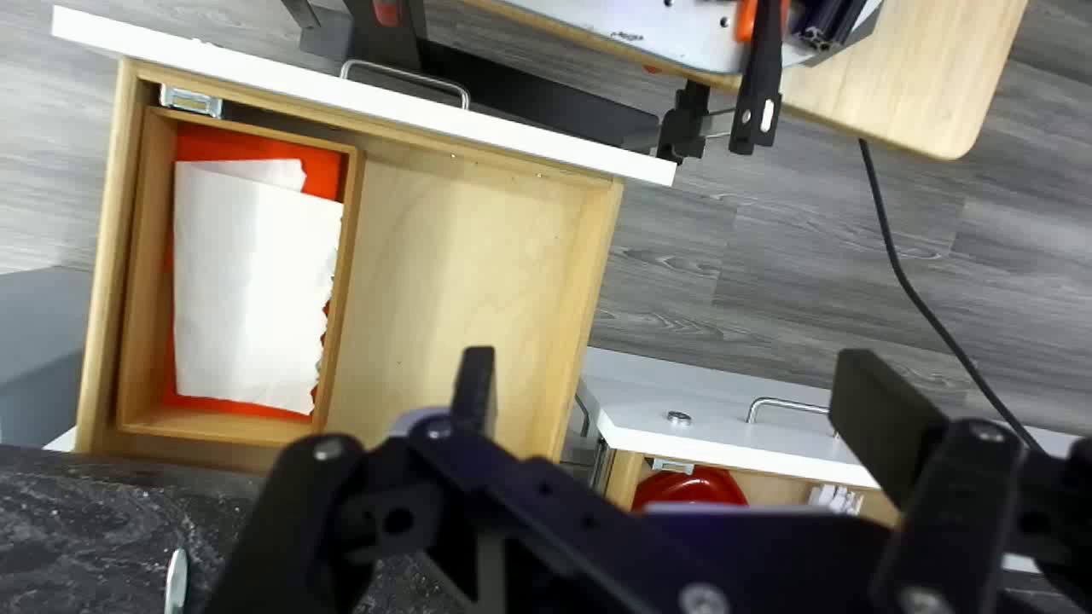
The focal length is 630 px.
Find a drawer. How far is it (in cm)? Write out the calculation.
Pixel: (483, 194)
Endpoints: (269, 462), (365, 85)
Apparent size = sqrt((365 - 269)^2 + (462 - 85)^2) = 389 px
True size ≈ 32.2 cm
Depth = focal length * true size / apparent size = 630 * 32.2 / 389 = 52.1 cm
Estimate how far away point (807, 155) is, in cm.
138.9
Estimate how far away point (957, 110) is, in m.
0.49
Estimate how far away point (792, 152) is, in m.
1.38
